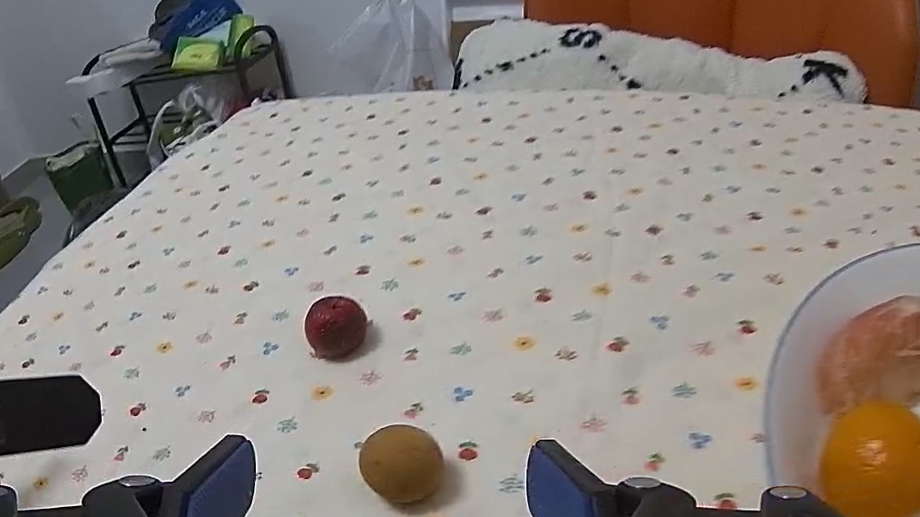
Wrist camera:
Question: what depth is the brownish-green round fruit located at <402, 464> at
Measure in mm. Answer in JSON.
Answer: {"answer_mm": 203}

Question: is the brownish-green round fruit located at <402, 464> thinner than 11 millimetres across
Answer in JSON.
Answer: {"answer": false}

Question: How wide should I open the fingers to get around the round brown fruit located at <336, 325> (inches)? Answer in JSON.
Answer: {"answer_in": 1}

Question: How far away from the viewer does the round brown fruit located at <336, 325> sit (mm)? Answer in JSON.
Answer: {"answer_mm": 272}

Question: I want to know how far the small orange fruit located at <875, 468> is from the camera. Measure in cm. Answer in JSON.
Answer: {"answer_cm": 14}

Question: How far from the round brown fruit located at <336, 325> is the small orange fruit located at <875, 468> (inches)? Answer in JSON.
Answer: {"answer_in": 8}

